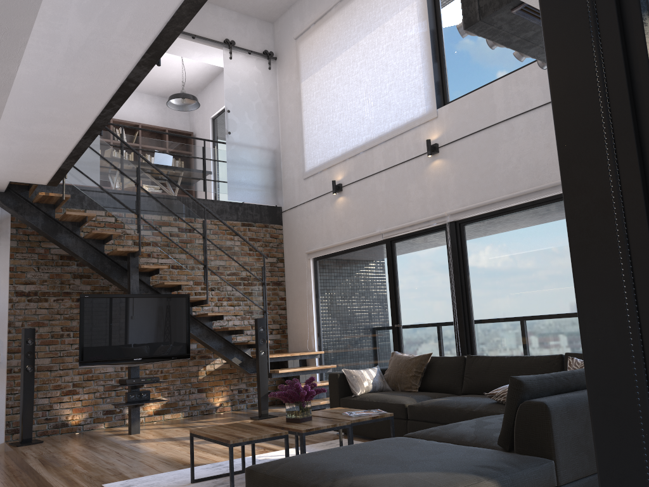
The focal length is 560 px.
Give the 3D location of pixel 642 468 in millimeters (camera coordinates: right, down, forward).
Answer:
(490, 334, 866)

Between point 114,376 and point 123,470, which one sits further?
point 114,376

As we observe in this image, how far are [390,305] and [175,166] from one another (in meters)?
3.59

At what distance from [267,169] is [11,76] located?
596 centimetres

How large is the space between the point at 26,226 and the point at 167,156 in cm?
208

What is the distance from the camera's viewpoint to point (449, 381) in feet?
16.8

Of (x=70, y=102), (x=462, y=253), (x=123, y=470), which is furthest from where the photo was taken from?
(x=462, y=253)

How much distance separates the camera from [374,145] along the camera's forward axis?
22.7 ft

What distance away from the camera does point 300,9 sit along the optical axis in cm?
848

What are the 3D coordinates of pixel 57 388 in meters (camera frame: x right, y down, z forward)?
(-3.08, 1.57, 6.48)

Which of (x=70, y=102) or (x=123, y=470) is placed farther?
(x=123, y=470)

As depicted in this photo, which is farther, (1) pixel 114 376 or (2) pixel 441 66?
(1) pixel 114 376

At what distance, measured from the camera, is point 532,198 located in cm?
509

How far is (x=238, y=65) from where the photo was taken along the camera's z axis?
336 inches

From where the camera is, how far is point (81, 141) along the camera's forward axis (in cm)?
471

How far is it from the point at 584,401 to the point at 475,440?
0.57m

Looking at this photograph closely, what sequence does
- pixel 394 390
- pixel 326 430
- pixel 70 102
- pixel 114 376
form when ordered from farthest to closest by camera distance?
1. pixel 114 376
2. pixel 394 390
3. pixel 70 102
4. pixel 326 430

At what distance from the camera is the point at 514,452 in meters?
2.63

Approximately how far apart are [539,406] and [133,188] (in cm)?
516

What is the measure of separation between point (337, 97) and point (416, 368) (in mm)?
3978

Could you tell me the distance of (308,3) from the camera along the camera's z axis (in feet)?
27.2

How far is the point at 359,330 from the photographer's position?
23.4 ft

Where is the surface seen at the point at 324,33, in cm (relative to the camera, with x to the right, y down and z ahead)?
(0, -307, 792)
